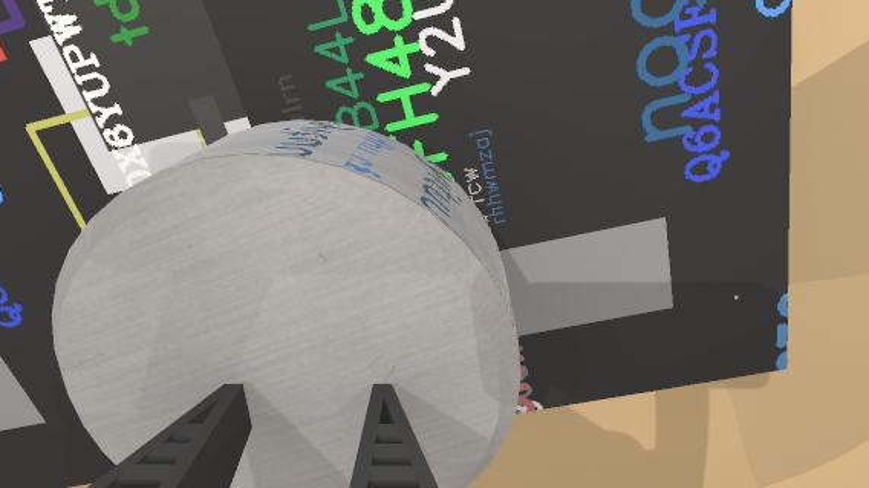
Along the hand's own axes, what displacement gets it to the book (metres)? Use a full sentence.
Answer: Along the gripper's own axes, the book is offset from the fingertips by 0.018 meters right, 0.057 meters up and 0.038 meters forward.
how far is the point at (17, 335) off the gripper centerline, left or right (metres)? Use a full sentence.
Answer: Relative to the jaws, the side-to-side position of the point at (17, 335) is 0.086 meters left.
is it lined up with the can within 0.008 meters or not
Answer: No.
distance camera the can
Use metres. Use a full sentence.
Answer: Looking through the camera, the can is about 0.080 meters away.
